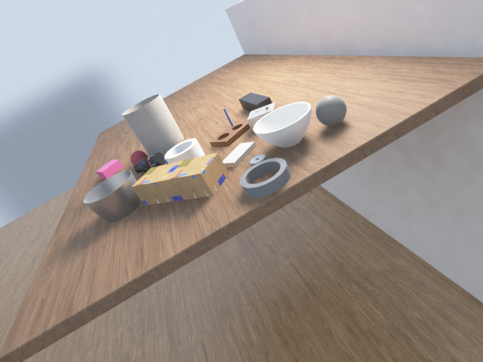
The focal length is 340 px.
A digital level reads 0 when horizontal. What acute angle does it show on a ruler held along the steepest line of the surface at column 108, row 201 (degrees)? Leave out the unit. 84
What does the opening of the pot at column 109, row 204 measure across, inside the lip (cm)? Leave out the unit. 13.6
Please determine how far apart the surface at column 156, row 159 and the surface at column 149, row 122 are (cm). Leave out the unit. 11.4
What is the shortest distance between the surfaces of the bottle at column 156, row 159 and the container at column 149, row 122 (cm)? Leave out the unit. 0.9
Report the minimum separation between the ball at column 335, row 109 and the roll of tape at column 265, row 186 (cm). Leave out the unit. 14.1
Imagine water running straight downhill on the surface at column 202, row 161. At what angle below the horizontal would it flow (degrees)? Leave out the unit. 0
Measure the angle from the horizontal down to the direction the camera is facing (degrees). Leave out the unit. 26
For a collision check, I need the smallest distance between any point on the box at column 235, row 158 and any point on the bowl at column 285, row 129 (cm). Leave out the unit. 5.3
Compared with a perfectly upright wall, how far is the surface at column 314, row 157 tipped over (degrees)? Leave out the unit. 90
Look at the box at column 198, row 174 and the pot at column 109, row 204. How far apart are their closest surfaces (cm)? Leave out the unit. 1.1
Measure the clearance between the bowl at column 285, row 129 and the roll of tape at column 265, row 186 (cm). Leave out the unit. 4.9
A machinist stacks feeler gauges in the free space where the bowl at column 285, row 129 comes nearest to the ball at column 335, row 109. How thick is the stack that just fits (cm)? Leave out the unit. 1.1
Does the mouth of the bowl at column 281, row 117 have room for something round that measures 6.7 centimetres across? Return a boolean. true
